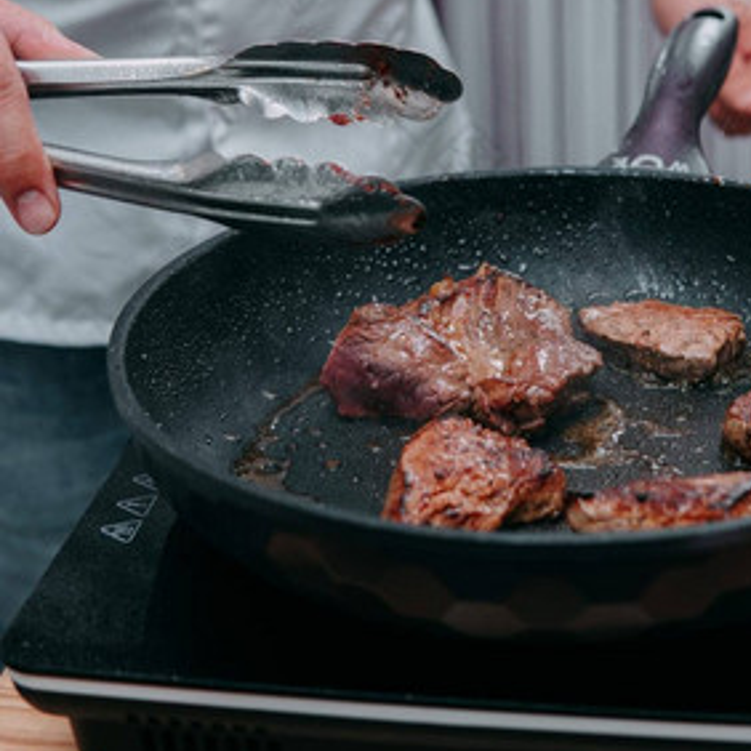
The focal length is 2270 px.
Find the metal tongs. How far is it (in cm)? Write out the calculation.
Position in the image: (249, 174)
Endpoints: (46, 147), (451, 99)
Size in the image = √((451 - 46)² + (147 - 99)²) = 408 px
True size ≈ 14.1 cm
Distance from the camera = focal length · true size / size in the image = 2270 · 14.1 / 408 = 78.4 cm
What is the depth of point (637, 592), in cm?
67.8
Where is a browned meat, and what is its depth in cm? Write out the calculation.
Position in the image: (462, 355)
Endpoints: (326, 363), (597, 352)
Size in the image = √((597 - 326)² + (363 - 352)²) = 271 px
True size ≈ 10.2 cm
Distance from the camera = focal length · true size / size in the image = 2270 · 10.2 / 271 = 85.4 cm
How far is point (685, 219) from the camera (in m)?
0.947
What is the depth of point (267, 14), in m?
1.048
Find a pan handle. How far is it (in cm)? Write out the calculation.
Position in the image: (680, 97)
Endpoints: (648, 166), (720, 9)
Size in the image = √((720 - 648)² + (166 - 9)²) = 173 px
True size ≈ 7.4 cm
Distance from the camera = focal length · true size / size in the image = 2270 · 7.4 / 173 = 97.1 cm
